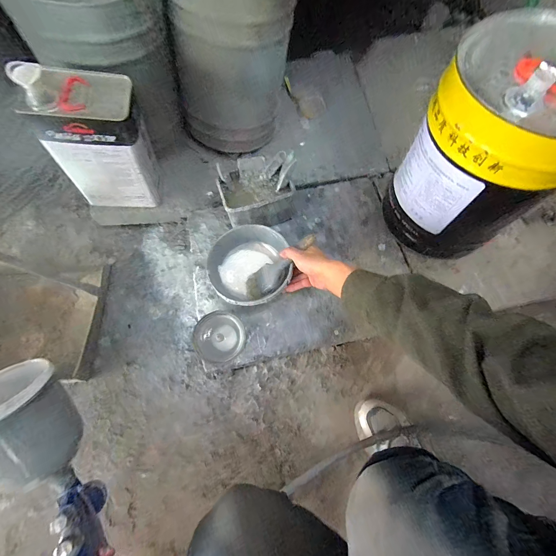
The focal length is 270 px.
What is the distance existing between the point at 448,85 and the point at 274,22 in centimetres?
35.4

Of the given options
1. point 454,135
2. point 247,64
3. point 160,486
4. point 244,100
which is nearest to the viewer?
point 454,135

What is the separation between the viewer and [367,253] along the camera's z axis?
641mm

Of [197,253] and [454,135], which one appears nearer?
[454,135]

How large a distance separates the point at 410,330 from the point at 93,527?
1.416 ft

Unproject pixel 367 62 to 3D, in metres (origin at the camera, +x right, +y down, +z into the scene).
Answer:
(0.277, -0.667, 0.853)

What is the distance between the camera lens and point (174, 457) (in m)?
0.553

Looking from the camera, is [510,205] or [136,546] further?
[510,205]

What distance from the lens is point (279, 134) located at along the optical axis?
0.738 metres

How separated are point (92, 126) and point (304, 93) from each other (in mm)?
610

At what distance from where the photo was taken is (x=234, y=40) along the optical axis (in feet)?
1.688

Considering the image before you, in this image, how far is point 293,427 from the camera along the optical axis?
1.905 ft

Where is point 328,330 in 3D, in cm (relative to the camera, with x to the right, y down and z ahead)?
(10.7, 11.0, 57.9)

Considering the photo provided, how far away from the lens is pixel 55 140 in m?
0.466

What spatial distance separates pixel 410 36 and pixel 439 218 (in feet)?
2.408

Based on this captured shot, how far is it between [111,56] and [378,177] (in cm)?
63.1

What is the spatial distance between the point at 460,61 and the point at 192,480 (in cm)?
83.7

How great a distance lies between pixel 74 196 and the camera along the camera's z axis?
70.3cm

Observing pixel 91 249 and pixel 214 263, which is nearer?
pixel 214 263

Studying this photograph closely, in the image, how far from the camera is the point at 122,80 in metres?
0.470

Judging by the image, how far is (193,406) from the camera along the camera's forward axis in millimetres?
588

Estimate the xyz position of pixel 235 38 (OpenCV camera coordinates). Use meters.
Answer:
(-0.080, -0.446, 0.512)

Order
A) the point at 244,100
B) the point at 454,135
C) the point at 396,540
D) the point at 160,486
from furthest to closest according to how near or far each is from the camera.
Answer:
the point at 244,100, the point at 160,486, the point at 454,135, the point at 396,540
